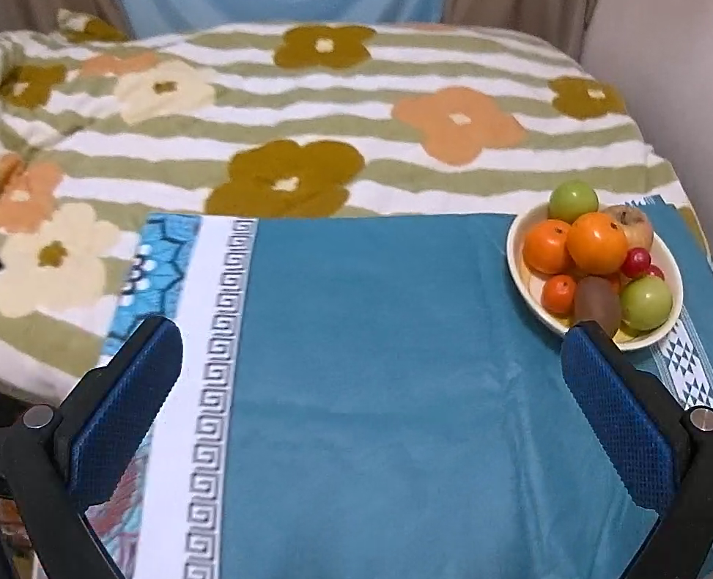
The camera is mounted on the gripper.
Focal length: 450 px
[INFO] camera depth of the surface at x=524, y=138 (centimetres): 87.9
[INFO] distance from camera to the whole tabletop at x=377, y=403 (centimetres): 36.0
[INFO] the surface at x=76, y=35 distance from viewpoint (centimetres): 118.7
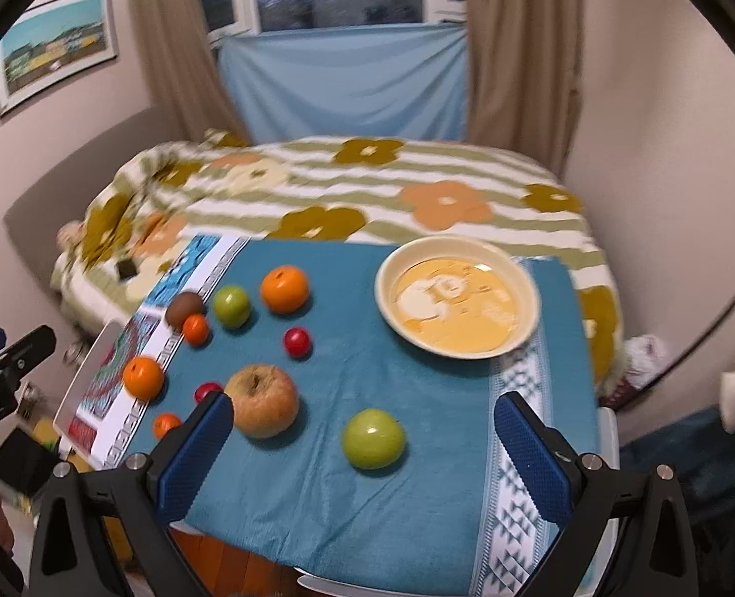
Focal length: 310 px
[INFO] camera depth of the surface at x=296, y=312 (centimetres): 38.6
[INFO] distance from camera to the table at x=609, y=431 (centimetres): 21.4
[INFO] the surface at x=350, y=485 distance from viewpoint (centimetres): 24.2
